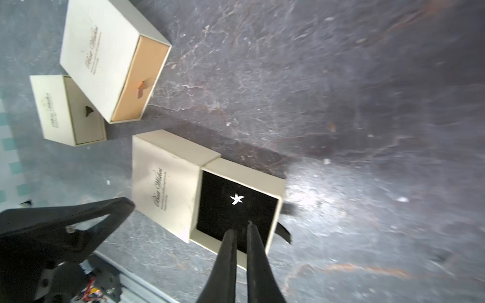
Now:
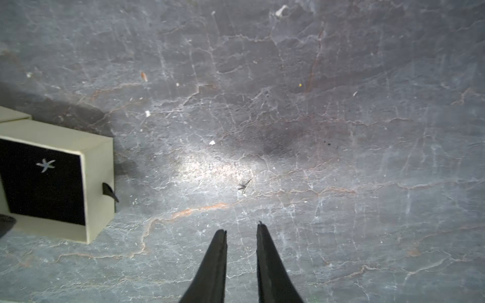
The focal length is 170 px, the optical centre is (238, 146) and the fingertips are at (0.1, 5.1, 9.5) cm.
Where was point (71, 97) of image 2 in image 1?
[256, 142]
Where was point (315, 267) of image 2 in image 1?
out of view
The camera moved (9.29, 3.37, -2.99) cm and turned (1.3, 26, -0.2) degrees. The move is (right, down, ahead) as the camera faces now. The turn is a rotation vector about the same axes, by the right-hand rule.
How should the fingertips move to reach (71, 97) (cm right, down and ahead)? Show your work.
Same point in image 1: (256, 142)
Lens distortion: small
Corrected for the turn = (256, 142) rotated by (-1.3, -26, 0.2) degrees = (176, 146)
Parallax in x = 176 - 71 = 105 px
Pixels from centre = 176 - 238 = -62 px
Depth = (focal length * move right - pixels from centre * move ahead) / parallax = (170 * 9.29 - (-62) * (-2.99)) / 105 = (1579.3 - 185.38) / 105 = 1393.92 / 105 = 13.3 cm
Right of the camera ~ -13.2 cm
Down from the camera ~ -3.6 cm
From the fingertips = (right, down, depth) - fingertips = (-13.2, -3.6, 13.3) - (0.1, 5.1, 9.5) = (-13.3, -8.7, 3.8) cm
If I closed now, would that point be between the fingertips? no
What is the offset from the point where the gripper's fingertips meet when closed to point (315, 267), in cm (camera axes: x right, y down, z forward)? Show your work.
Same point in image 1: out of view, so can't triangulate
Depth by eye ~ 17.4 cm
Right of the camera ~ 7.9 cm
Down from the camera ~ 11.5 cm
From the fingertips = (right, down, depth) - fingertips = (7.9, 11.5, 17.4) - (0.1, 5.1, 9.5) = (7.8, 6.4, 7.9) cm
If I closed now, would that point be between the fingertips? no
